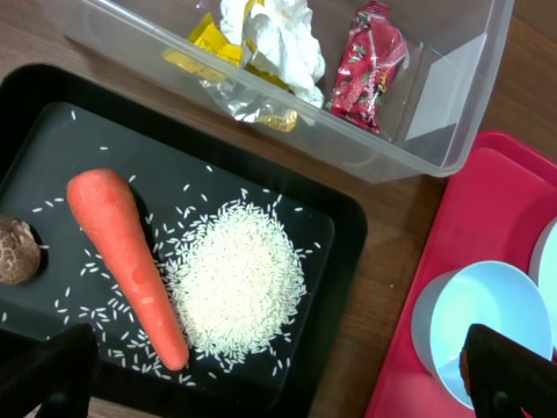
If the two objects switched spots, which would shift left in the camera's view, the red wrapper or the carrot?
the red wrapper

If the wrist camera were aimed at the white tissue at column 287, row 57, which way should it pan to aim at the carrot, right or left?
left

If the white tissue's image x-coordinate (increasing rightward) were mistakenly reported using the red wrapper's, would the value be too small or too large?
too large

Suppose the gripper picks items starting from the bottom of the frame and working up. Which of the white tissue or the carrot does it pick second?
the white tissue

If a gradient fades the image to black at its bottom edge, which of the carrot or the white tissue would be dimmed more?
the carrot

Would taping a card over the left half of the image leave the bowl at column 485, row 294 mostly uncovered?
yes

